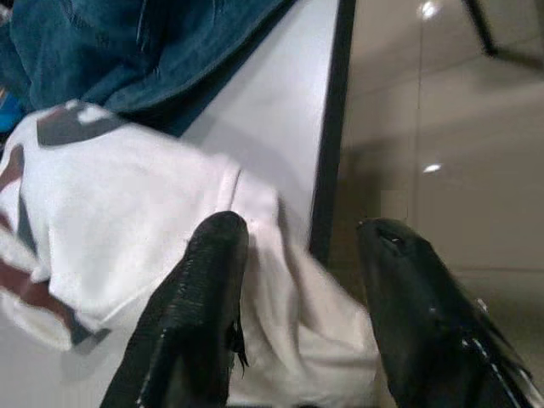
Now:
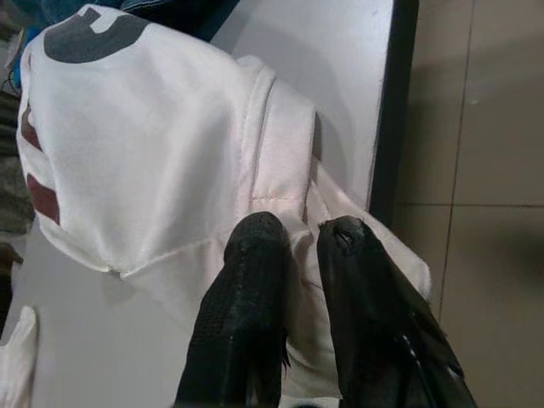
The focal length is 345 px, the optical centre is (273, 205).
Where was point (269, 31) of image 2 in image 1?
[231, 136]
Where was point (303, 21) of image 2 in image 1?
[259, 133]
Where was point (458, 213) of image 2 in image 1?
hidden
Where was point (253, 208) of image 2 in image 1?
hidden
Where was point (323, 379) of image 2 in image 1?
out of view
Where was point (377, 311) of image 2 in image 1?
on the gripper
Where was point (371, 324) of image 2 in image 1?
on the gripper
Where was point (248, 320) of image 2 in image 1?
on the gripper
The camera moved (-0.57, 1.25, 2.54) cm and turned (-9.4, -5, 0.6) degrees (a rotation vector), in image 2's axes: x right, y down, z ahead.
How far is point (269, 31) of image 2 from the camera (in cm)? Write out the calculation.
Same point in image 1: (231, 136)
Lens distortion: small
Corrected for the turn = (231, 136) rotated by (9.4, 5, -0.6) degrees = (259, 76)
Shift in y = 76 - 31 = 45 px
Pixels from centre = 76 - 205 = -129 px
Depth = (focal length · move down - pixels from centre · move ahead) / shift = (345 · 1.25 - (-129) · 2.54) / 45 = (431.25 - (-327.66)) / 45 = 758.91 / 45 = 16.9 cm
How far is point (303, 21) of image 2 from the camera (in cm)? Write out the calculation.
Same point in image 1: (259, 133)
Lens distortion: small
Corrected for the turn = (259, 133) rotated by (9.4, 5, -0.6) degrees = (288, 71)
Shift in y = 71 - 21 = 50 px
Pixels from centre = 71 - 205 = -134 px
Depth = (focal length · move down - pixels from centre · move ahead) / shift = (345 · 1.25 - (-134) · 2.54) / 50 = (431.25 - (-340.36)) / 50 = 771.61 / 50 = 15.4 cm
